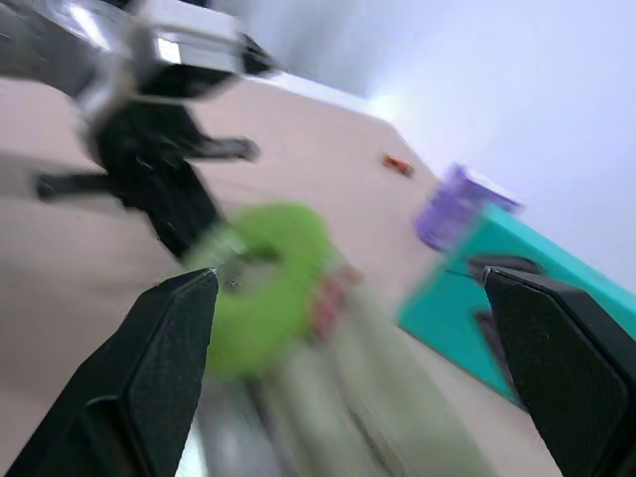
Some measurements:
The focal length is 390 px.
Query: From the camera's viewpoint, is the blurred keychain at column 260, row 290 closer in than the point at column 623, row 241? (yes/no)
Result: Yes.
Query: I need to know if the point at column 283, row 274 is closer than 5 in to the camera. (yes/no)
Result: No.
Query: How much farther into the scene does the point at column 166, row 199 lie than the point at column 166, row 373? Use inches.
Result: 5.8 in.
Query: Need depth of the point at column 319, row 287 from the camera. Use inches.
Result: 7.5 in.
